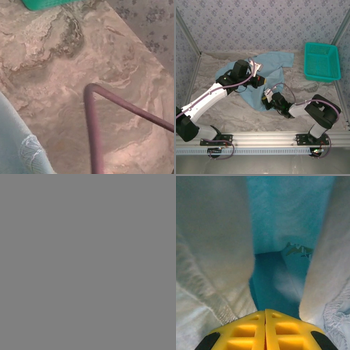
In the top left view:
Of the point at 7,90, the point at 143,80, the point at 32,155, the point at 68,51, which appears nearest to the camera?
the point at 32,155

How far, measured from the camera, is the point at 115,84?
1.756 ft

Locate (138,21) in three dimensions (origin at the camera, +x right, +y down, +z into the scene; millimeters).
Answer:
(128, -165, 712)

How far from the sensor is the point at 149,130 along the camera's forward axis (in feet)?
1.75

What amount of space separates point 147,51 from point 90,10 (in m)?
0.17

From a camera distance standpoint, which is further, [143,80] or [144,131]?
[143,80]

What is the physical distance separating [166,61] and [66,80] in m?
0.35

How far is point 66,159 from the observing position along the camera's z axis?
399 mm

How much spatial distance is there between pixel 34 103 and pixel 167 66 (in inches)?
17.22

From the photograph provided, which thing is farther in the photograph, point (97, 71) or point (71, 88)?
point (97, 71)

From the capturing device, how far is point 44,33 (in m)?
0.49

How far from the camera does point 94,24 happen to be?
0.58m

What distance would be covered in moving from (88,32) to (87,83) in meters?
0.12

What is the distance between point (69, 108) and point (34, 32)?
0.15 metres

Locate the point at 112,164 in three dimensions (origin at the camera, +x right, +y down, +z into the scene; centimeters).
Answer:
(4.1, 12.7, 44.6)

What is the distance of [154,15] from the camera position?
2.241ft

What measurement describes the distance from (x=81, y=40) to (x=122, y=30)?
136 millimetres

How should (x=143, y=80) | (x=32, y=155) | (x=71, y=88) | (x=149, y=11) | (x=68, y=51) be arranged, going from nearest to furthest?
1. (x=32, y=155)
2. (x=71, y=88)
3. (x=68, y=51)
4. (x=143, y=80)
5. (x=149, y=11)

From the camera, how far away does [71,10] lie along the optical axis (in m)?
0.56

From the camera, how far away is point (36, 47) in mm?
462

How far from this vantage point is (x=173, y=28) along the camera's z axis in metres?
0.68

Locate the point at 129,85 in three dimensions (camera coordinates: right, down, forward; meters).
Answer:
(0.084, -0.003, 0.559)

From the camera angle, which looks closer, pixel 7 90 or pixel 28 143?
pixel 28 143
